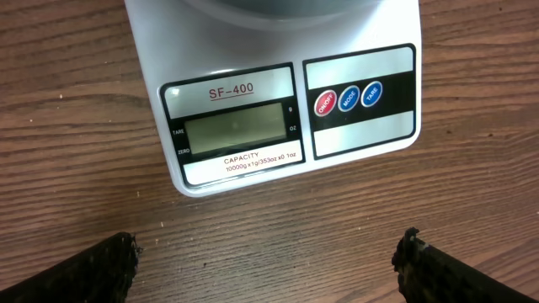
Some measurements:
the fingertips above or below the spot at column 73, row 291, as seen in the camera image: above
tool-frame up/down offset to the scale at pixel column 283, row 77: up by 4 centimeters
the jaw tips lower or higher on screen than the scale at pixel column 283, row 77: lower
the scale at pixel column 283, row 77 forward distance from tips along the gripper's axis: 8 centimeters
